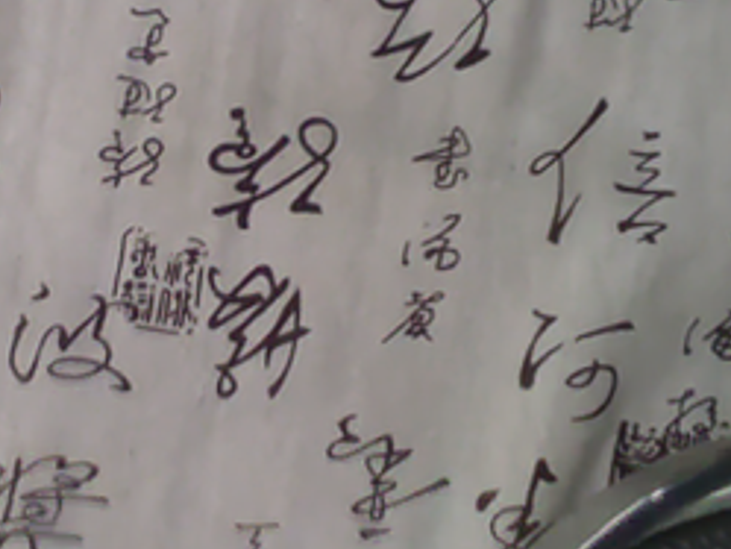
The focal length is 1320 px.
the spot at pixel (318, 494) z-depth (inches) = 17
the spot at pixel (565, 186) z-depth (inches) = 17
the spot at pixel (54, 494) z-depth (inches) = 16
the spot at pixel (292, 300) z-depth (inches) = 17
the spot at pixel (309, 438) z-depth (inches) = 17
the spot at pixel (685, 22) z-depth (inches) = 17
